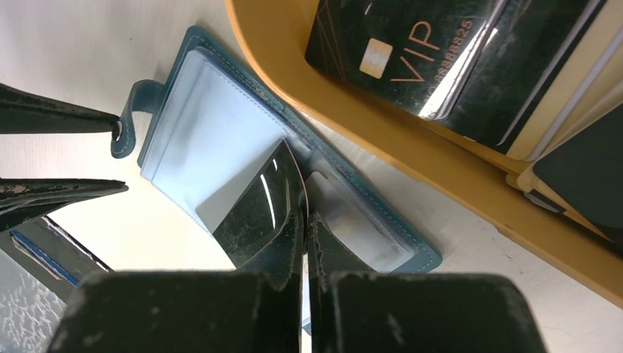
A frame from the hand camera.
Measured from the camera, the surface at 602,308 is 5.1 in away.
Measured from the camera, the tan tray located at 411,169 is 3.6 in away.
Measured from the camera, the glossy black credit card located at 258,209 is 6.6 in away.
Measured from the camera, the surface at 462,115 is 3.9 in away.
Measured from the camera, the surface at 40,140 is 9.6 in away.
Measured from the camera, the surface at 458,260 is 5.8 in away.
